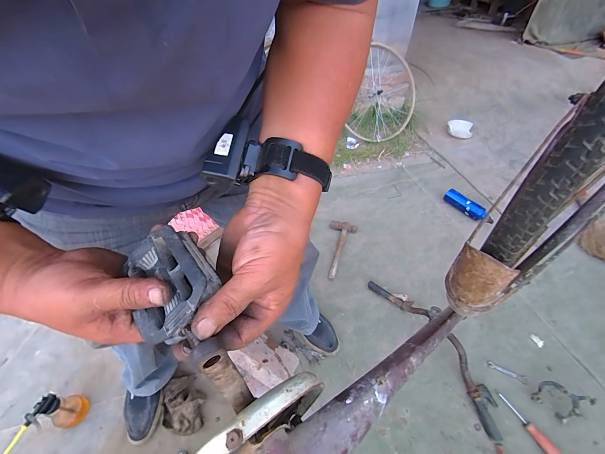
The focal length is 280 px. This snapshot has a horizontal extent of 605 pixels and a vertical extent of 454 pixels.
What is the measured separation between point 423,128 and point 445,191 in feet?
2.170

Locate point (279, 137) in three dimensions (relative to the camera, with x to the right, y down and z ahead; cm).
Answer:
(-2.1, -8.3, 25.4)

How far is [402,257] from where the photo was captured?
3.795 feet

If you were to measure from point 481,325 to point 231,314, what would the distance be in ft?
3.415

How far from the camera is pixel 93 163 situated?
0.215 metres

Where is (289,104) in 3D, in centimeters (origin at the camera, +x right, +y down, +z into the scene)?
(-1.1, -11.1, 24.9)

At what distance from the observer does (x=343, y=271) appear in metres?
1.150

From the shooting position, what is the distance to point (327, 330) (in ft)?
3.057

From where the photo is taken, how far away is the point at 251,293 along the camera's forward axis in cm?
20.6

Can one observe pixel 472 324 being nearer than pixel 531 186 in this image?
No

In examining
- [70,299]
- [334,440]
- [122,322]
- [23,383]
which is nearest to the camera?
[70,299]

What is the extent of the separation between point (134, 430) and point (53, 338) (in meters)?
0.449

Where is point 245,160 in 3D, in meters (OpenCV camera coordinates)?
(-0.053, -0.061, 0.255)

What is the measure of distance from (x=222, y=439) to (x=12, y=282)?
0.659ft

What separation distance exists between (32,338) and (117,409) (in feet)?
1.268

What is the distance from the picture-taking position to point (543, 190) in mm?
229

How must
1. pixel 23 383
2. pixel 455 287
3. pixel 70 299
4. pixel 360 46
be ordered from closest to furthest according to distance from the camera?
pixel 70 299 → pixel 360 46 → pixel 455 287 → pixel 23 383

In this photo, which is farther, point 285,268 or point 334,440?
point 334,440

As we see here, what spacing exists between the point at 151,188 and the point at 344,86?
0.237 metres

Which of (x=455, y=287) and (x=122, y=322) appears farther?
(x=455, y=287)

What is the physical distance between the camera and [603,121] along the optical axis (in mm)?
194

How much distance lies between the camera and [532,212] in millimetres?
241

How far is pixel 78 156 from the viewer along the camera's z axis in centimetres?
20.8
